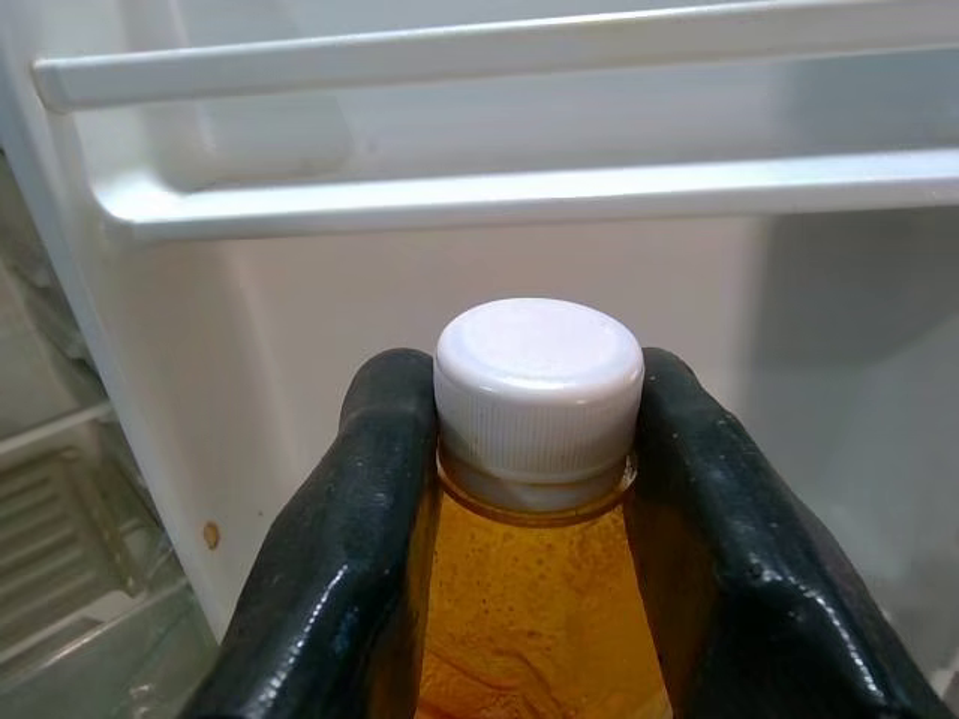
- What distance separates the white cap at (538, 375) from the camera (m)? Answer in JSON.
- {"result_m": 0.074}
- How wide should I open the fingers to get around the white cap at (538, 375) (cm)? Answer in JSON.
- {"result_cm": 2.6}
